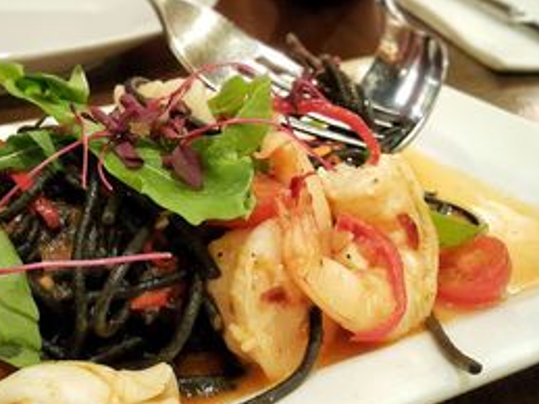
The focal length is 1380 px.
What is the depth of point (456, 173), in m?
0.613
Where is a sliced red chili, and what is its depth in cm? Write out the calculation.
Location: (344, 119)
Opposite edges: (300, 98), (379, 146)
Apparent size = sqrt((379 - 300)^2 + (146 - 98)^2) = 92 px
Real size: about 3.8 cm
Depth = focal length * real size / apparent size = 1380 * 3.8 / 92 = 57.0 cm
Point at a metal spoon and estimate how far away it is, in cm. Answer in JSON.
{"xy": [398, 44], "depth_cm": 67.9}
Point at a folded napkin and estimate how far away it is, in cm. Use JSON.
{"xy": [537, 7], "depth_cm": 87.7}
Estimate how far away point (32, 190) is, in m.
0.519
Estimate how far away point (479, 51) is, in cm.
78.5
